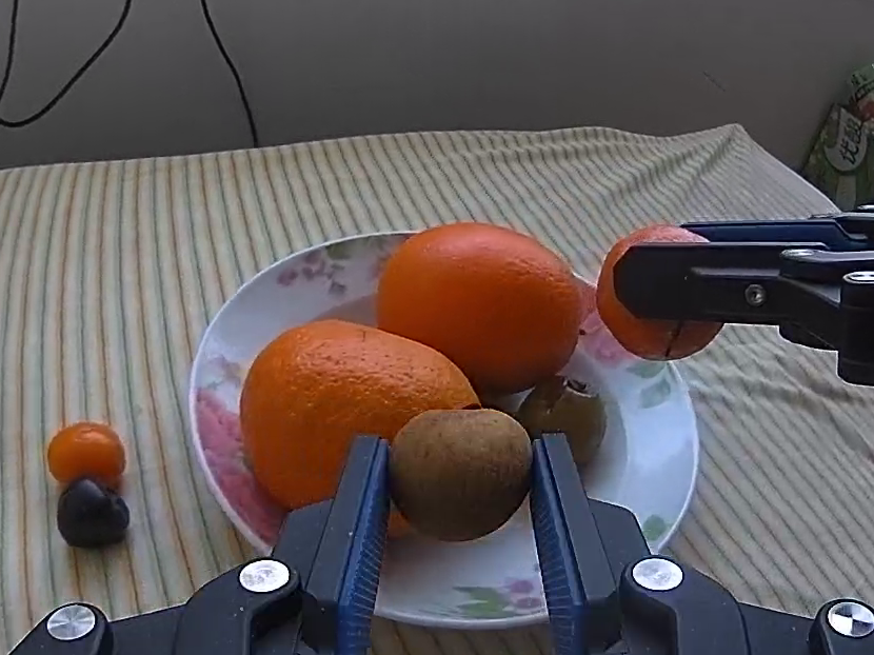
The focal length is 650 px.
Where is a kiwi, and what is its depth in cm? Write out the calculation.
Position in the image: (461, 474)
Edges: (390, 475), (530, 475)
Size in pixels = 530 - 390 = 140 px
Physical size ≈ 2.4 cm
Depth = focal length · physical size / size in pixels = 650 · 2.4 / 140 = 11.1 cm
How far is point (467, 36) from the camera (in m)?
0.53
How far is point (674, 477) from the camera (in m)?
0.20
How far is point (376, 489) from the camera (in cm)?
10.2
